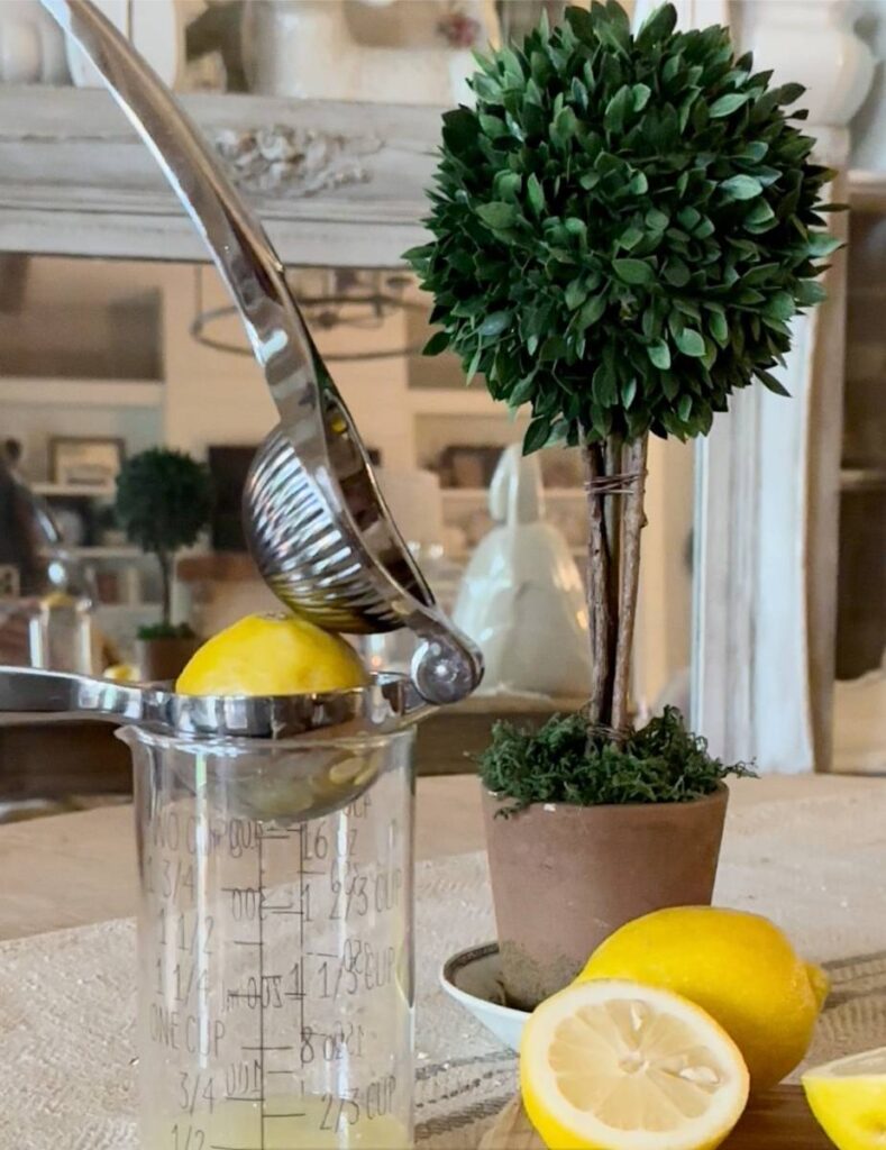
The halved lemon in squeezer at <273, 660> — how long is it?
(A) 2.2 inches
(B) 9.4 inches
(C) 4.6 inches
A
Need to know how long the terracotta pot at <590, 878> is before moving on.
(A) 2.2 inches
(B) 3.7 inches
B
Determine the distance from the white ceramic bowl at <483, 992> to the whole lemon at <725, 977>.
(A) 8.5 inches
(B) 5.0 inches
(C) 14.4 inches
B
depth from camera for the halved lemon in squeezer at <273, 660>
(A) 11.7 inches
(B) 50.3 inches
(C) 24.3 inches
C
how far between the halved lemon in squeezer at <273, 660> and the terracotta pot at <590, 878>
(A) 5.8 inches
(B) 12.8 inches
A
